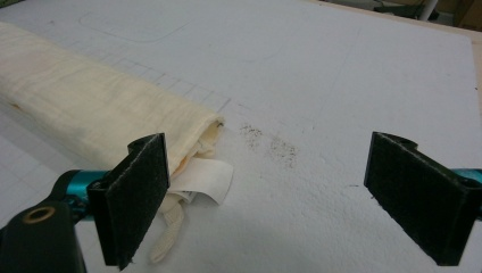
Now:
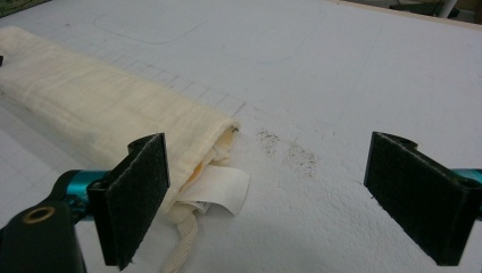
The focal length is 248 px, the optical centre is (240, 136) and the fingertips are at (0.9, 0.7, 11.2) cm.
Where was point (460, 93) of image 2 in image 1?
[432, 91]
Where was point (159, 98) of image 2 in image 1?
[148, 96]
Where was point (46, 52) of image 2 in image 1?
[34, 47]
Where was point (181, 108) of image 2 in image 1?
[168, 106]
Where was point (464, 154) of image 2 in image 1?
[432, 145]
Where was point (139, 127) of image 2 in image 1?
[129, 125]
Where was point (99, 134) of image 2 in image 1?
[90, 130]
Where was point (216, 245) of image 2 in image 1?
[201, 231]
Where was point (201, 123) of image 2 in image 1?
[187, 119]
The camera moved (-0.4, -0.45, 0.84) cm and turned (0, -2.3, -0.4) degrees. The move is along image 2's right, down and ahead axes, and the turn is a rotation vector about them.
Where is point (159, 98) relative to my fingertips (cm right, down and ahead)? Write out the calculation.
Match in image 1: (148, 96)
Lens distortion: small
With the camera's turn undone = (148, 96) rotated by (0, 2.3, 0.4) degrees = (159, 96)
Shift in y = 96 - 98 = -2 px, too small to triangulate
Depth by eye ≈ 18.5 cm
Right of the camera = (x - centre x) * depth / focal length = (159 - 240) * 18.5 / 248 = -6.0 cm
Down from the camera = (y - centre y) * depth / focal length = (98 - 136) * 18.5 / 248 = -2.8 cm
From the fingertips = (right, down, depth) - fingertips = (-6.0, -2.8, 18.5) - (0.9, 0.7, 11.2) = (-6.9, -3.5, 7.3) cm
Between the fingers? no
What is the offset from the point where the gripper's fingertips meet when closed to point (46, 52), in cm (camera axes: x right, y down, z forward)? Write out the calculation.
Match in image 1: (34, 47)
Lens distortion: small
With the camera's turn undone = (34, 47) rotated by (0, 2.3, 0.4) degrees = (51, 48)
Shift in x = 51 - 46 = 5 px, too small to triangulate
Depth by eye ≈ 23.5 cm
Right of the camera ≈ -18.7 cm
Down from the camera ≈ -8.0 cm
From the fingertips = (right, down, depth) - fingertips = (-18.7, -8.0, 23.5) - (0.9, 0.7, 11.2) = (-19.6, -8.7, 12.3) cm
Between the fingers? no
